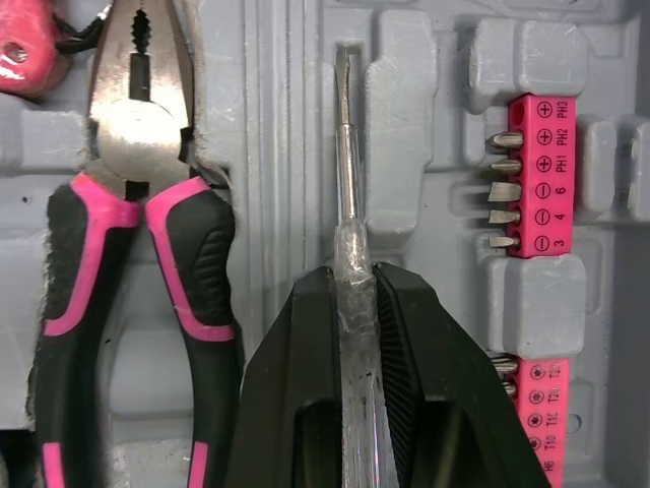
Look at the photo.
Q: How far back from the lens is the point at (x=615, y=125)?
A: I'd estimate 12.1cm.
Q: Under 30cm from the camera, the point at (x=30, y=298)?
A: yes
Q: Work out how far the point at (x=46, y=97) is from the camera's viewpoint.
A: 11.0cm, roughly.
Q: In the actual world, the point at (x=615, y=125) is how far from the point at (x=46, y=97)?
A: Close to 16.6cm.
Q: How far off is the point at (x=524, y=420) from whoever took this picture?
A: I'd say 11.9cm.
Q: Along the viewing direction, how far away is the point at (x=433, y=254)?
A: Roughly 12.2cm.
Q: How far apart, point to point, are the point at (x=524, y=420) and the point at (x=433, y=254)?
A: 5.6cm or so.
